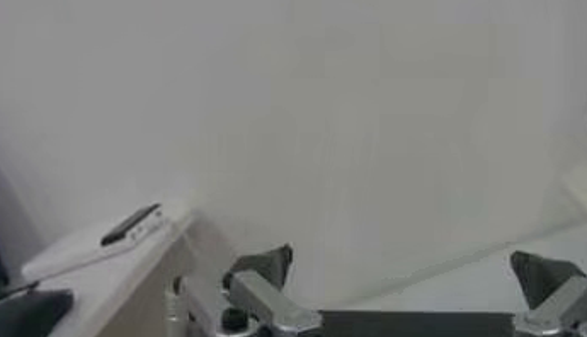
Taking depth into account, what's the distance between the point at (x=313, y=239) and the point at (x=249, y=77)? Roughly is fine. Reply in plain English.
Approximately 0.22 m.
Which one is farther, camera-wise: the point at (x=249, y=77) or the point at (x=504, y=295)? Reply in plain English.
The point at (x=249, y=77) is deeper.
how far away is the point at (x=514, y=36) from the point at (x=436, y=55)
Roughly is fine. Reply in plain English.
Looks like 0.09 m.
